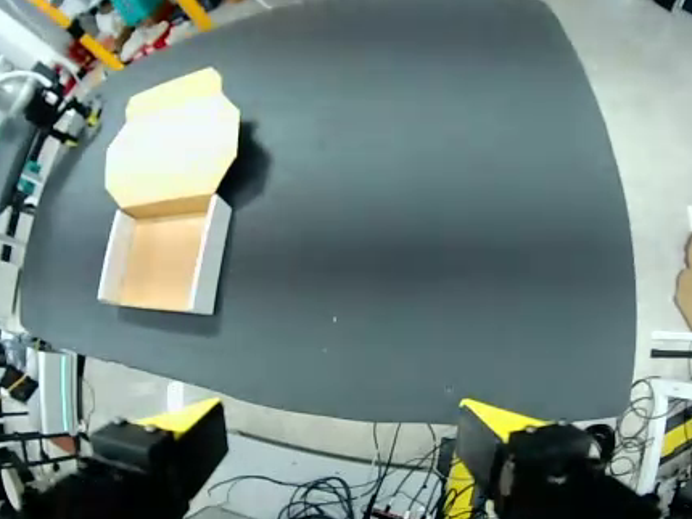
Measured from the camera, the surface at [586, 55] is 1061 mm away.
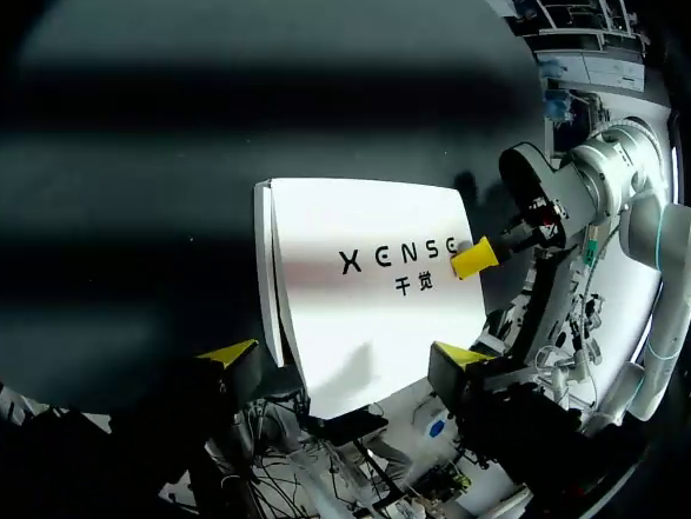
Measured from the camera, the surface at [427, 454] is 3078 mm away.
